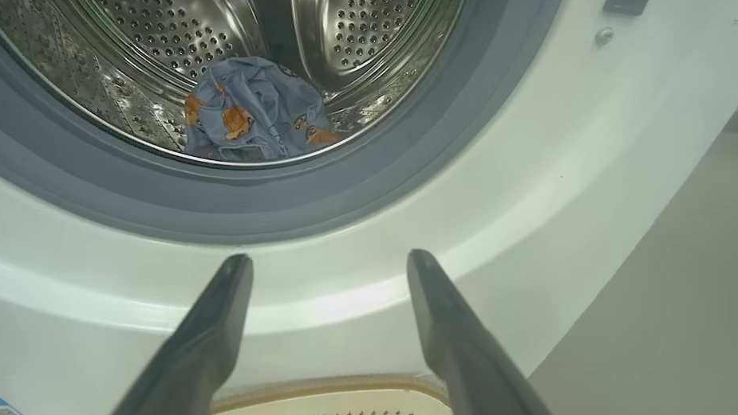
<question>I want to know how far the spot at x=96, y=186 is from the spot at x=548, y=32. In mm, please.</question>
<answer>Around 254 mm, point to point.</answer>
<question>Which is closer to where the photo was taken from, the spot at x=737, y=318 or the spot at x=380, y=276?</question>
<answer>It's the spot at x=380, y=276.</answer>
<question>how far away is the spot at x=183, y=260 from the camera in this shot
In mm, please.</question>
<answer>About 252 mm.</answer>
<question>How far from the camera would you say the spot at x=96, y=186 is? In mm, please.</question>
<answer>It's roughly 207 mm from the lens.</answer>
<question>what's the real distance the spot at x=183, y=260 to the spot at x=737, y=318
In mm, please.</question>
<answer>It comes to 780 mm.</answer>
